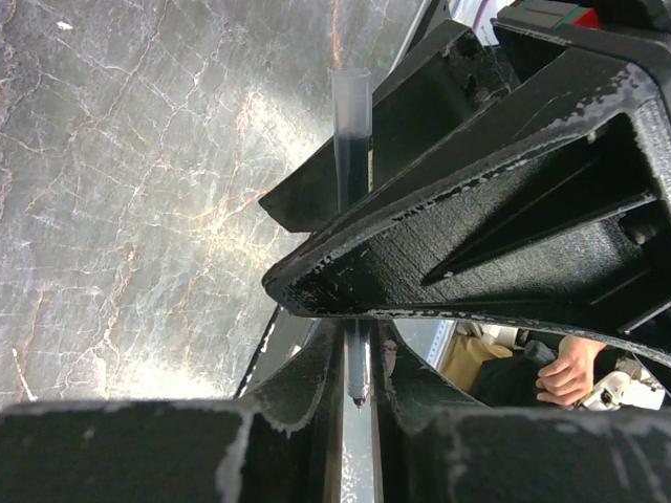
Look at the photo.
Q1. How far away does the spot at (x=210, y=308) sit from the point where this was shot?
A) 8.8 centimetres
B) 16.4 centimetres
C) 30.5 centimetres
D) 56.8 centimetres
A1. C

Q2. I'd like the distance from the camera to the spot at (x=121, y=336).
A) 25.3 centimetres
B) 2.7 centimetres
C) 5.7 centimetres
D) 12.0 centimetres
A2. A

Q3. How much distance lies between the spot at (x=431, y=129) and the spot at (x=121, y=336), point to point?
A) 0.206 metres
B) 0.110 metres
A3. A

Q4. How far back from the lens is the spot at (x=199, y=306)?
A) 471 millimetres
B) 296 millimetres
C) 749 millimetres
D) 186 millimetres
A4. B

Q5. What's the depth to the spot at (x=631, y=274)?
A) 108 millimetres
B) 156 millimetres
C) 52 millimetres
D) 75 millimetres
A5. A

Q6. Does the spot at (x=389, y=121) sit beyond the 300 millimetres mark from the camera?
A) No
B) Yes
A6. A

